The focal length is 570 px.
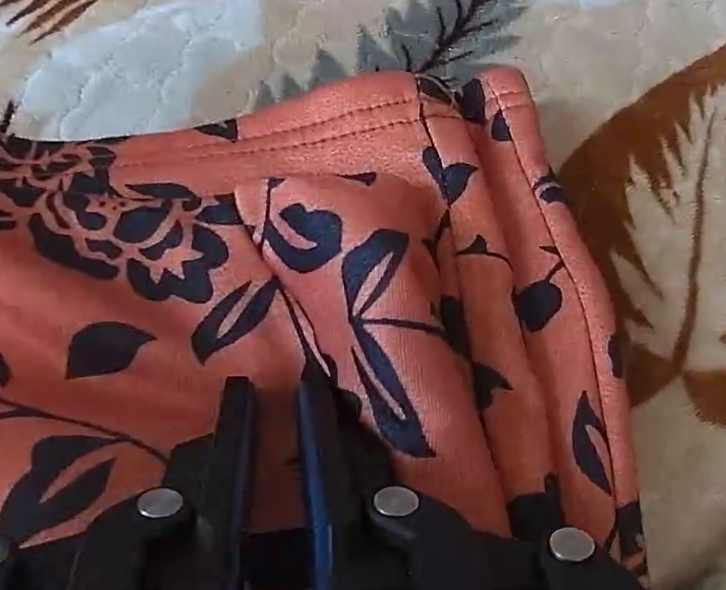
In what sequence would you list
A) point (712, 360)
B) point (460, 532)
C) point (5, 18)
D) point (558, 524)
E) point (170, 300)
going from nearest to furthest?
point (460, 532) → point (558, 524) → point (170, 300) → point (712, 360) → point (5, 18)

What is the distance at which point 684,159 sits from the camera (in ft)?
0.560

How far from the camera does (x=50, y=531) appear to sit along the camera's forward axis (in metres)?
0.088

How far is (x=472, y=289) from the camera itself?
125mm

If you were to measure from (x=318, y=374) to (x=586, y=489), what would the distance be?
0.206ft

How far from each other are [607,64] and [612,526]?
160 mm

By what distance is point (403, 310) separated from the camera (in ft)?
0.362

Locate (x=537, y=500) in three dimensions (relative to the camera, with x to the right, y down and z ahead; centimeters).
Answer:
(3.6, 4.1, 10.4)

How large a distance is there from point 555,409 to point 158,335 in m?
0.088

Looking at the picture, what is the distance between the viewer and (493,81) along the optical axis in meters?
0.153

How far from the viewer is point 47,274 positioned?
119 mm

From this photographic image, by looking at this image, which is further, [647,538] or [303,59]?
[303,59]

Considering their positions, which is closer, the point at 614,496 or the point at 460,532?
the point at 460,532

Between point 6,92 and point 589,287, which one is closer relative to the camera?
point 589,287

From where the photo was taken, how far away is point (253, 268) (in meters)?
0.128

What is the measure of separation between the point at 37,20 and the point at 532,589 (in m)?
0.307

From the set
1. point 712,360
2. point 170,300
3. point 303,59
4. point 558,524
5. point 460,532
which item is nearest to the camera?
point 460,532

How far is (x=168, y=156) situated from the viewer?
153 mm

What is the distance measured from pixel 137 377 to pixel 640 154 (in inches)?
6.60

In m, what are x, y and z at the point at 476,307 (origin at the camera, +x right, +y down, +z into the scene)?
(0.025, 0.003, 0.123)

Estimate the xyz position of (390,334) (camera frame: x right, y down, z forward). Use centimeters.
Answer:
(0.5, 0.8, 10.8)

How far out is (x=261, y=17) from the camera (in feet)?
0.657

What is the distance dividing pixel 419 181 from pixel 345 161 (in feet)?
0.068
